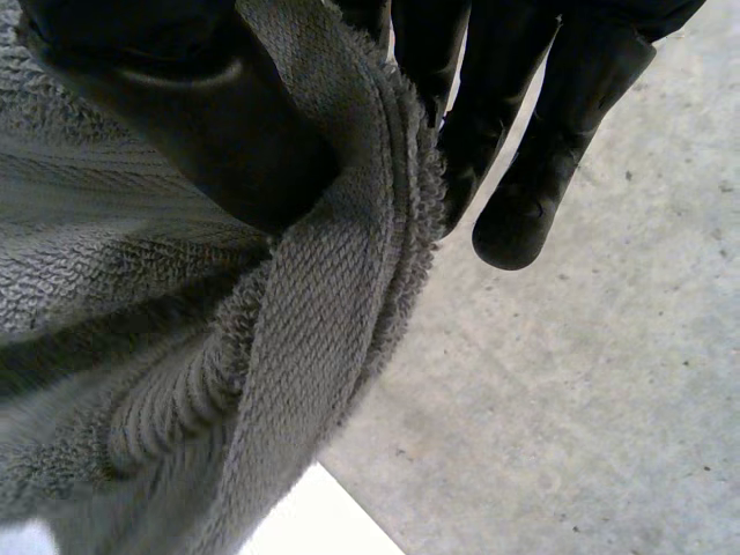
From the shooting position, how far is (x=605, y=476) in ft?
1.937

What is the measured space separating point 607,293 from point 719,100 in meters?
0.264

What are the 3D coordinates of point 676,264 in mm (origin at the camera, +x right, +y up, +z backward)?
(386, 12, -561)

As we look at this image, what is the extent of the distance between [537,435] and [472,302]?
19.9 cm

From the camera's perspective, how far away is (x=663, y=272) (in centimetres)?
56.5

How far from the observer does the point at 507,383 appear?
621 mm

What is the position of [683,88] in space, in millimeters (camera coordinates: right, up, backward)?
(390, 227, -553)

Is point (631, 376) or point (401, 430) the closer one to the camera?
point (631, 376)

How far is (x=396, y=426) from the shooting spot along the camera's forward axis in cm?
66.5

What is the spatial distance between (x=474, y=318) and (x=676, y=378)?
0.844 feet

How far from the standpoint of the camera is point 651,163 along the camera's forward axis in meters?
0.566

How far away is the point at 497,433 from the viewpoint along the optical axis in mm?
626

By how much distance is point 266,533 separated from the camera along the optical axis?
1.702 feet

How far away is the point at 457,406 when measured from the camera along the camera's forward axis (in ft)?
2.101

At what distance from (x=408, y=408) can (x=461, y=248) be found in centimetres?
24.3

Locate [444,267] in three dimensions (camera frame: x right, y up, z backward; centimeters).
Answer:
(11.0, 0.9, -64.0)

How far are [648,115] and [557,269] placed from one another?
0.221 m

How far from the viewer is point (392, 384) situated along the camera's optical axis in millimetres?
665

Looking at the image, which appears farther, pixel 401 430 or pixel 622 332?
pixel 401 430

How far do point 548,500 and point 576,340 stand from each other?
0.221 meters
